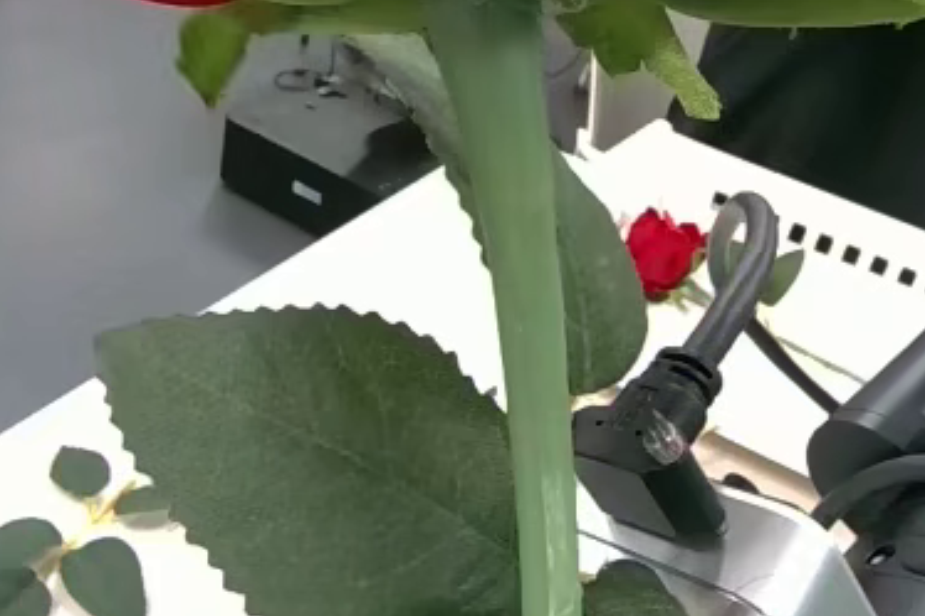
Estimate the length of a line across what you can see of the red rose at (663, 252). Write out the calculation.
Actual size ≈ 6.3 cm
Endpoints: (633, 222), (687, 276)
Size in pixels = sqrt((687 - 633)^2 + (276 - 222)^2) = 76 px
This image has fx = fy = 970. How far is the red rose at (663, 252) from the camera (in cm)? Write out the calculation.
Depth = focal length * actual size / size in pixels = 970 * 6.3 / 76 = 80.4 cm
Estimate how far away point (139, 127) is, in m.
2.60
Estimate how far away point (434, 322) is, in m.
0.73
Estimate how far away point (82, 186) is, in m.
2.27
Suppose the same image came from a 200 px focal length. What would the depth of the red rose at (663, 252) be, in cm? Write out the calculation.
Depth = focal length * actual size / size in pixels = 200 * 6.3 / 76 = 16.6 cm
